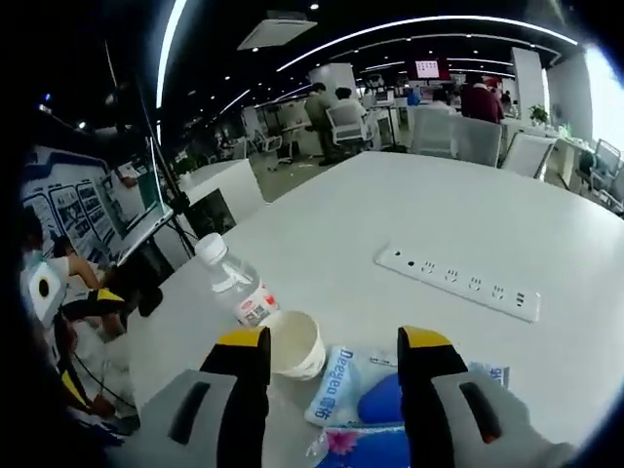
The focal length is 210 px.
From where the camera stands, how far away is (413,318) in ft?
0.82

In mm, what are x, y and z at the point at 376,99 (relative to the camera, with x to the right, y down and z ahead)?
(719, -2038, 2513)

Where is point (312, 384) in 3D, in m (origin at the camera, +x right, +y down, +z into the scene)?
(-0.019, 0.180, 0.207)

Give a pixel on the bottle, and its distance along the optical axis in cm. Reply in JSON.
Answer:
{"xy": [234, 284], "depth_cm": 19.3}

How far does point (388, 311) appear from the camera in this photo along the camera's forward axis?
0.885 ft

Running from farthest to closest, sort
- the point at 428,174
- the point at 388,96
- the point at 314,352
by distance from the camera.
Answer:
the point at 388,96
the point at 428,174
the point at 314,352

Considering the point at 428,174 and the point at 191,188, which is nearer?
the point at 428,174

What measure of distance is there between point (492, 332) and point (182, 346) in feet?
1.65

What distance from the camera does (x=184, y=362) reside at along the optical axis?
0.25m

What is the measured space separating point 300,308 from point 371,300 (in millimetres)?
111

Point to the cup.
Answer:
(292,343)

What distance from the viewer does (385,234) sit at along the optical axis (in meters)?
0.41

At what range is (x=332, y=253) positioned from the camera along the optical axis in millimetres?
397

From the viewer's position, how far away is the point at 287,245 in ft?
1.50

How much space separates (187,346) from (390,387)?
1.122ft

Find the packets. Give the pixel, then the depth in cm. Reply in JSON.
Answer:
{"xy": [355, 390], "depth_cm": 18.4}

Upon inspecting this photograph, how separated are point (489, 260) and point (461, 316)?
13.0 cm

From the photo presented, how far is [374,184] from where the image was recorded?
0.60m

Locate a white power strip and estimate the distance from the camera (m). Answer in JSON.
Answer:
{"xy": [458, 284], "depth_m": 0.267}

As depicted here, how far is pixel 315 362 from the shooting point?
190 millimetres

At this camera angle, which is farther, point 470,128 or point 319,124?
point 319,124
